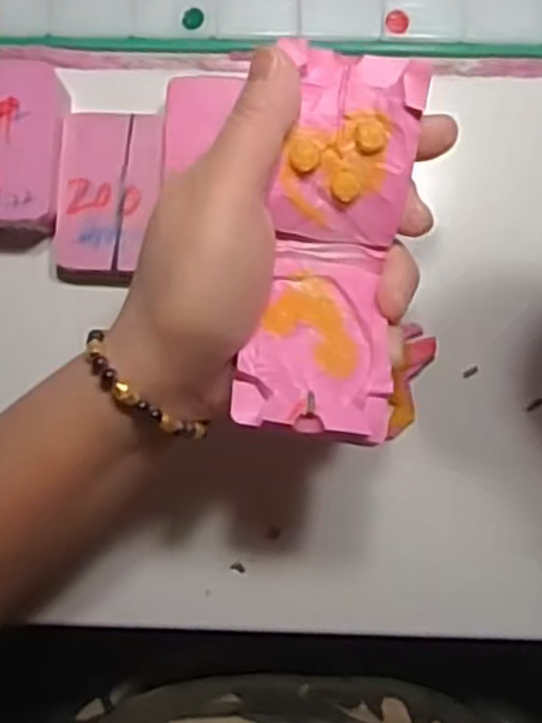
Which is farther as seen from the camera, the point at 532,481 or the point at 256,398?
the point at 532,481

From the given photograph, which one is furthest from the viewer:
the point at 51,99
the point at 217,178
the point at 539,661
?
the point at 539,661

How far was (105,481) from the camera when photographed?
28.2cm

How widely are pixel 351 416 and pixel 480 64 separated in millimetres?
200

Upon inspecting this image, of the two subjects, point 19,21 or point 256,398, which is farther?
point 19,21

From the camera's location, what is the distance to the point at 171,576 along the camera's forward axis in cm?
36.3

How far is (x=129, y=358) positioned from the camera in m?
0.261

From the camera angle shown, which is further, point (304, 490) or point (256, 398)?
point (304, 490)

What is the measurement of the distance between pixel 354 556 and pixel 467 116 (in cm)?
20.8

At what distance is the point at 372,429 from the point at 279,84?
119 millimetres

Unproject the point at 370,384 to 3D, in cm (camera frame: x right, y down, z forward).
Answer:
(3.4, 0.8, 27.6)

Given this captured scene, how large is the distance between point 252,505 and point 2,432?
127 millimetres

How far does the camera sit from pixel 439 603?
36.6 centimetres

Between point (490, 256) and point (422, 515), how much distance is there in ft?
0.397

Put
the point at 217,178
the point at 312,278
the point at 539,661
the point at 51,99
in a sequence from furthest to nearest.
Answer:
the point at 539,661, the point at 51,99, the point at 312,278, the point at 217,178

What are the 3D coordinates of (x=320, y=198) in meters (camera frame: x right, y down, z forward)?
(0.018, -0.058, 0.285)

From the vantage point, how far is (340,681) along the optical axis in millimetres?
411

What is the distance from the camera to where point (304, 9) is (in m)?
0.364

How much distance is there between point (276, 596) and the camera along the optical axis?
365mm

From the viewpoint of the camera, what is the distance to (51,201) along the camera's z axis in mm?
344

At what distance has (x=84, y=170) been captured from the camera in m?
0.353

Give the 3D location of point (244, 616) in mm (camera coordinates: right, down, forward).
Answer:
(-12, 113, 364)

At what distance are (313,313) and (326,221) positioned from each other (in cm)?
3.4
